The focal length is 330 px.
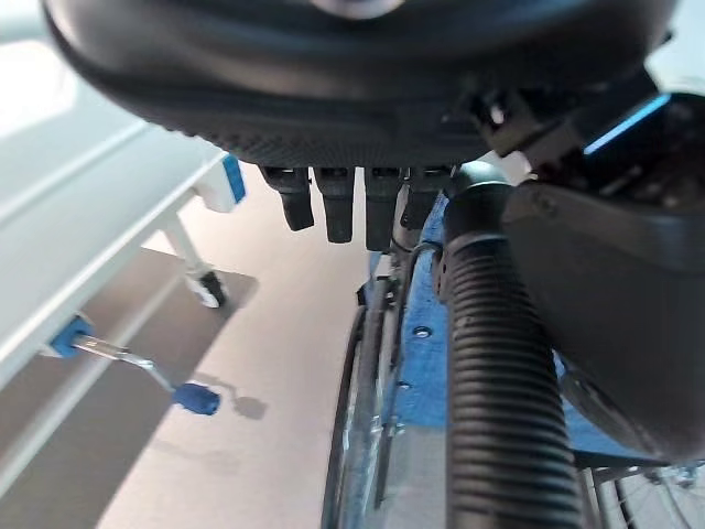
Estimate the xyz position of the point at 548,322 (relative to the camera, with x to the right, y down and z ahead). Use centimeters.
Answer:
(3.5, 0.9, 6.5)

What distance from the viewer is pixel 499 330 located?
67 millimetres

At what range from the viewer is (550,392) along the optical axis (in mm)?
61

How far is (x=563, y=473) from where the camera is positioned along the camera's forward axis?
59 millimetres

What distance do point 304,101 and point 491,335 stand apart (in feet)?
0.178

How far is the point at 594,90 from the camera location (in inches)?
1.90

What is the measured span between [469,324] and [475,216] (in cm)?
2.8

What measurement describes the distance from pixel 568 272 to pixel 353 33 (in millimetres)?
49

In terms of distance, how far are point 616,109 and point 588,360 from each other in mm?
41

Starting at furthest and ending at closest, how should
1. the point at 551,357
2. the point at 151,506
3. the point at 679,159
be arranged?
the point at 151,506 → the point at 551,357 → the point at 679,159

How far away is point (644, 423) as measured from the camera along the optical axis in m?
0.057

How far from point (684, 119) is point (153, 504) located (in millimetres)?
595

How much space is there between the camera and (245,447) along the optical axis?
48.3cm

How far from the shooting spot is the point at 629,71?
0.154 ft

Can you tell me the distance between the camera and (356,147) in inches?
2.43

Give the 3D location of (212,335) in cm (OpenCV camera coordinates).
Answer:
(-28.2, 10.4, 60.1)

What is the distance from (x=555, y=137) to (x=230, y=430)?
0.563 m

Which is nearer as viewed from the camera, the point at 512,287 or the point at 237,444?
the point at 512,287

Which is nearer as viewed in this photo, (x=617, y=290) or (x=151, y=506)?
(x=617, y=290)

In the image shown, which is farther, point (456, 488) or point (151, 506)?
point (151, 506)

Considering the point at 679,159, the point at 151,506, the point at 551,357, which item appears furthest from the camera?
the point at 151,506

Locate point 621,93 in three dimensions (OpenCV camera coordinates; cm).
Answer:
(3.6, -2.6, 4.7)

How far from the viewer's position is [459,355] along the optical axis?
6.9cm
